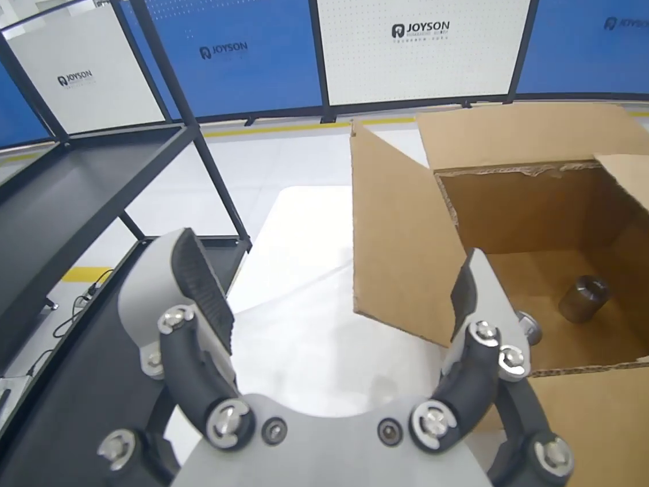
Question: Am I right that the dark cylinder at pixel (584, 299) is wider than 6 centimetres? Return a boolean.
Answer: false

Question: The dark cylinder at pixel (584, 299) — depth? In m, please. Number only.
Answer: 0.303

